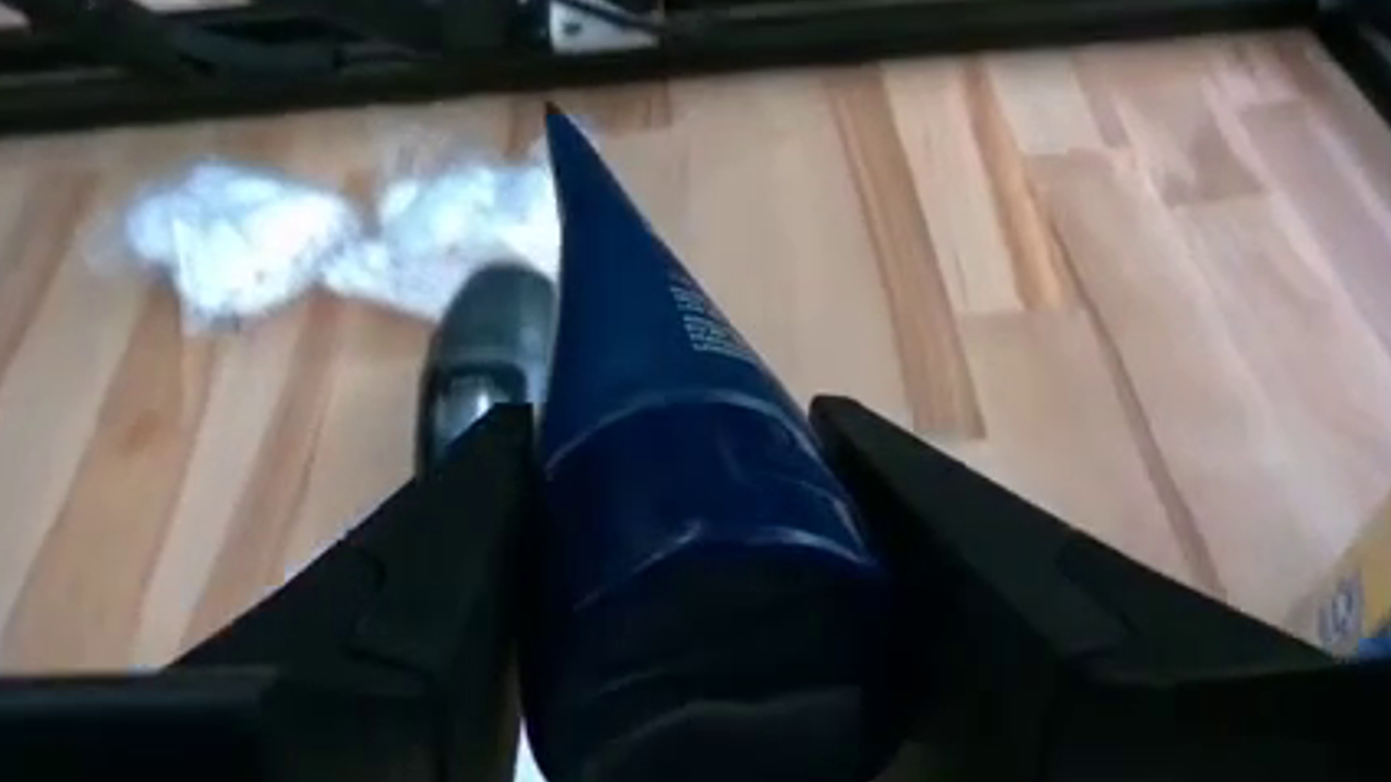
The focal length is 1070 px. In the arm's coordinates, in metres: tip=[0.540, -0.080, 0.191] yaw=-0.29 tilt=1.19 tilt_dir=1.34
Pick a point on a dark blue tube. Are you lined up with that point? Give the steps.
Dark blue tube: at (705, 649)
Spot straight below the gripper: (696, 460)
Error right in the picture ≈ -0.001 m
Error up in the picture ≈ -0.029 m
Picture right, in the arm's axes = (cos(yaw), sin(yaw)) = (cos(-0.29), sin(-0.29)) = (0.958, -0.286)
Picture up, in the arm's axes = (-sin(yaw), cos(yaw)) = (0.286, 0.958)
Move = error right · picture right + error up · picture up = -0.001 · (0.958, -0.286) + (-0.029) · (0.286, 0.958) = (-0.009, -0.027) m
New position = tip + move = (0.540, -0.080) + (-0.009, -0.027) = (0.531, -0.107) m
Distance to move = √((-0.009)² + (-0.027)²) = 0.028 m
Lined up (within 0.02 m)? 0.028 ≥ 0.02, so no
